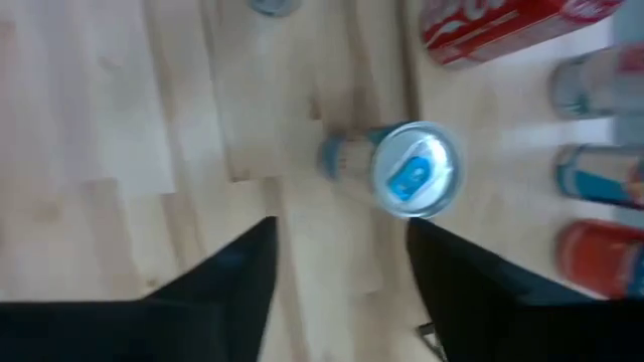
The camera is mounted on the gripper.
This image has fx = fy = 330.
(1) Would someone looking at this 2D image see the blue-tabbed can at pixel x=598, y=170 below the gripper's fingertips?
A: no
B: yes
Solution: A
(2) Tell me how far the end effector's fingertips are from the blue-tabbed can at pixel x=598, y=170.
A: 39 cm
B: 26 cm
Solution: B
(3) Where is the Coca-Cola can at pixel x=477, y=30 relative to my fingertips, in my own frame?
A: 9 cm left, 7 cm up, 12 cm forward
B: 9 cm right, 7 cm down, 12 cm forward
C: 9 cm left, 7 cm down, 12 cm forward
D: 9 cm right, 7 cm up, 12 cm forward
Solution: D
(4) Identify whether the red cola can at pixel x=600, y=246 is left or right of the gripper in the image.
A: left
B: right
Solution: B
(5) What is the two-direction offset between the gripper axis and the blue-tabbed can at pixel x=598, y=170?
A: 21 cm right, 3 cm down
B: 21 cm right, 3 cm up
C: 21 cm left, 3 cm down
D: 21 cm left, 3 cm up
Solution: A
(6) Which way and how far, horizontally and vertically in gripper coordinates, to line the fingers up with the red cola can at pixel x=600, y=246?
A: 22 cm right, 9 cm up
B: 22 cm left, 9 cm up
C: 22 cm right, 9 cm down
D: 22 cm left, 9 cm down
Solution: C
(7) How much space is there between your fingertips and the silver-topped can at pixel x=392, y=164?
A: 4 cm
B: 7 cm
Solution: B
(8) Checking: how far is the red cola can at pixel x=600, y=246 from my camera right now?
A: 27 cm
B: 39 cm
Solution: A
